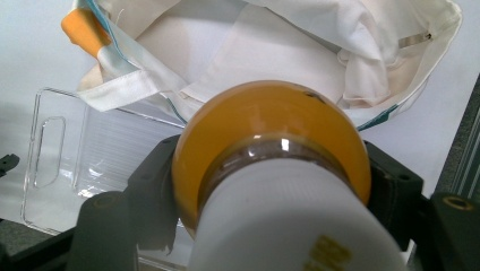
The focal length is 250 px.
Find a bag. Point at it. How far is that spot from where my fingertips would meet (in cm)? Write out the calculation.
Where the fingertips would meet: pixel (258, 154), depth ~ 11.2 cm
Bag: pixel (177, 49), depth ~ 29.5 cm
Ahead = object depth - fingertip depth = 29.5 - 11.2 = 18.3 cm
Right of the fingertips ~ -8.4 cm
Down from the fingertips ~ -11.3 cm
Distance = sqrt(ahead**2 + right**2 + down**2) = sqrt(18.3**2 + (-8.4)**2 + (-11.3)**2) = 23.1 cm
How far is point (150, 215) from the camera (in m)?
0.075
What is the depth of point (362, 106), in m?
0.245
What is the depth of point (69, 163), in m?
0.333
